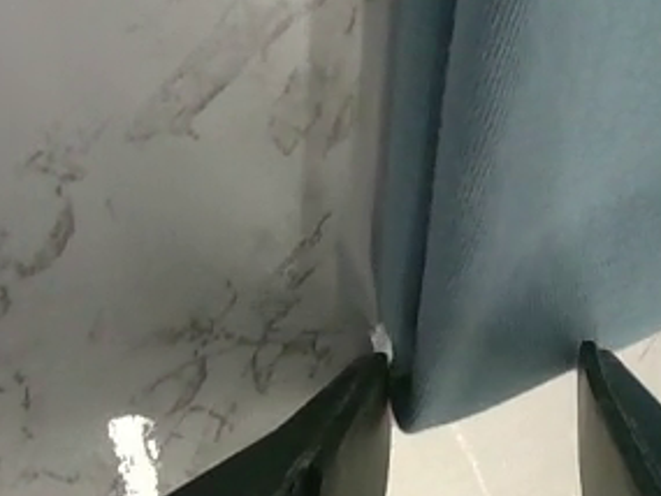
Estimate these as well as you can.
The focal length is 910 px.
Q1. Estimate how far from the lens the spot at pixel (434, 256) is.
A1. Around 13.3 cm.

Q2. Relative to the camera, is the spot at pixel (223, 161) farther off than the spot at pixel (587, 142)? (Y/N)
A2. N.

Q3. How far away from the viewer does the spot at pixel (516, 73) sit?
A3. Its depth is about 11.6 cm.

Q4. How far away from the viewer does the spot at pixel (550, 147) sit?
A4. 12.9 cm, roughly.

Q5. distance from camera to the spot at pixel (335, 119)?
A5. That's 11.8 cm.

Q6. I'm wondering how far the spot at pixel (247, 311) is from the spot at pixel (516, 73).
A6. Around 4.9 cm.

